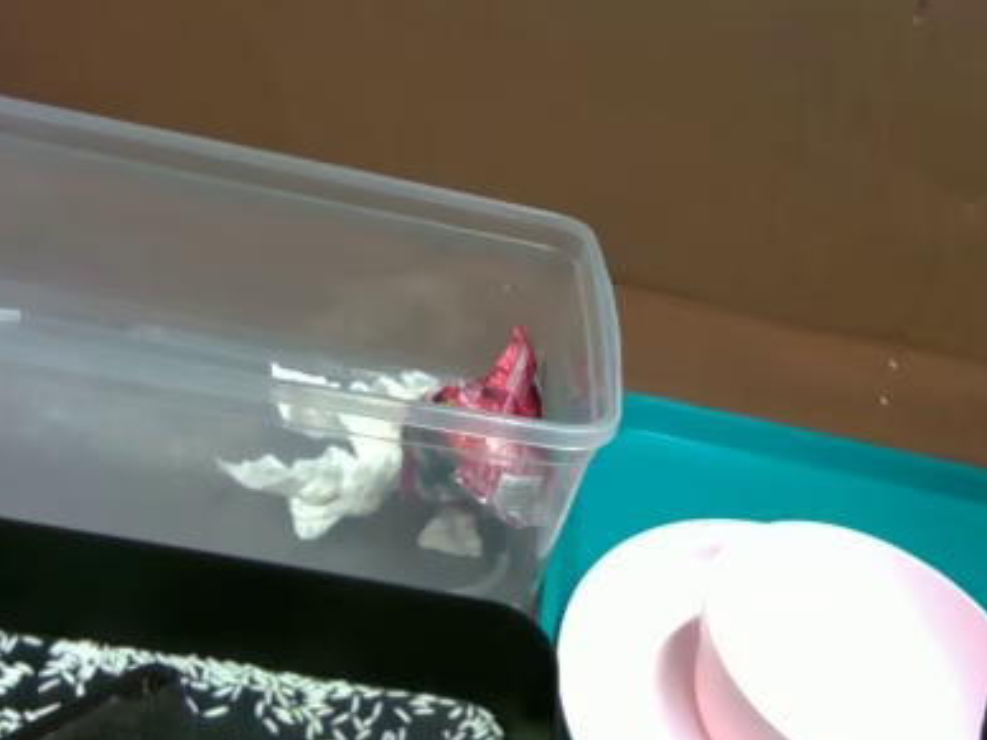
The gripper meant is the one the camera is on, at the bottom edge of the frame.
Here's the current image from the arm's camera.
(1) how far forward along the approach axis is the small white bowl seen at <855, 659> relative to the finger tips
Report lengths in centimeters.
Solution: 15.0
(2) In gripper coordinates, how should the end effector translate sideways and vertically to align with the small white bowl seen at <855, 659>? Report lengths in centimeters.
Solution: right by 9.2, down by 12.8
